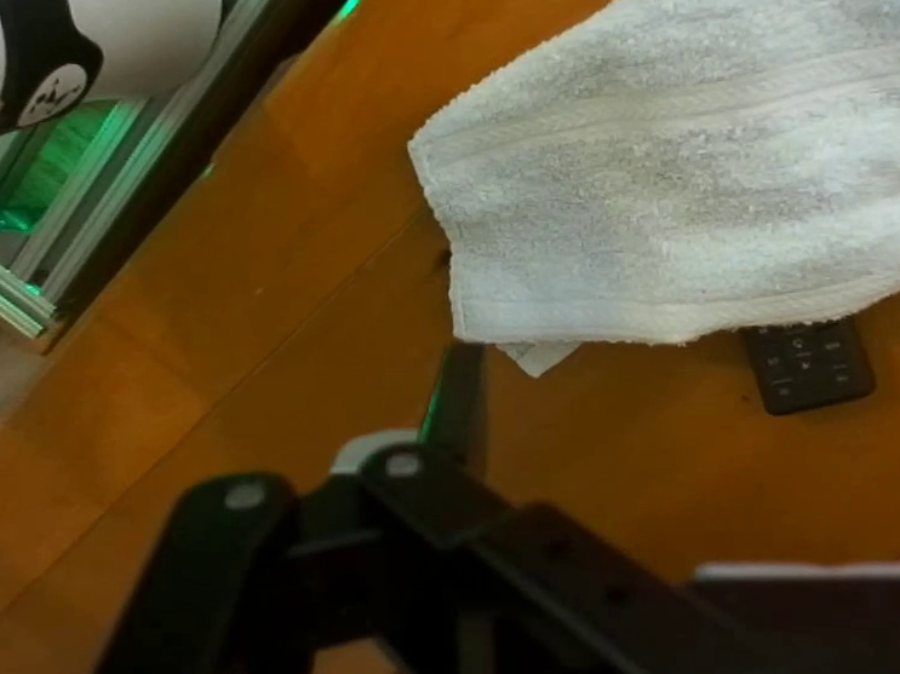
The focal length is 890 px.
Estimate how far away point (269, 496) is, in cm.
10.8
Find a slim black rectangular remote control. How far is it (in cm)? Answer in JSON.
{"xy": [813, 376], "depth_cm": 40.3}
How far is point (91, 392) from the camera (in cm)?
51.0
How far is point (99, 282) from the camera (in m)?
0.615
